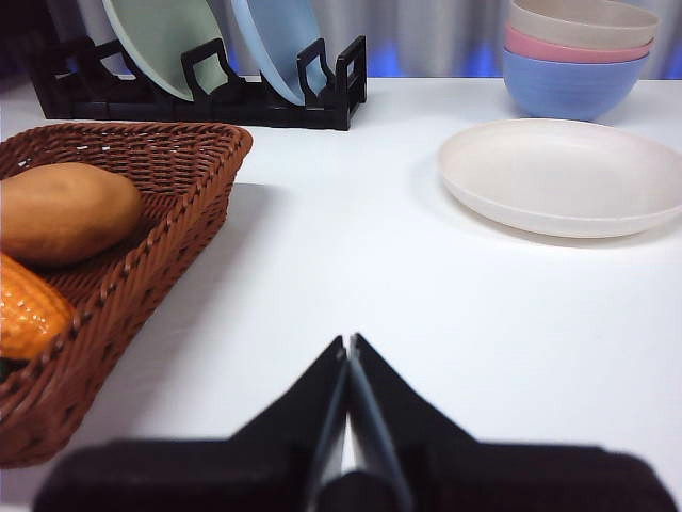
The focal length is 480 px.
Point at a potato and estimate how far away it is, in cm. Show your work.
Location: (69, 210)
Opposite edges: (70, 163), (70, 262)
Size in pixels = 262 − 163 = 99 px
True size ≈ 6.3 cm
Distance from the camera = focal length × true size / size in pixels = 480 × 6.3 / 99 = 30.5 cm
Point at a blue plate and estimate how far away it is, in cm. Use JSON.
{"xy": [278, 29], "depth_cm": 58.8}
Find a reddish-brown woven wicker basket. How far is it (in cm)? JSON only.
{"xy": [183, 164], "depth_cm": 39.5}
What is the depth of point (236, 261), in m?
0.345
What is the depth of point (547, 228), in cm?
33.8
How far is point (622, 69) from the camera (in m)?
0.479
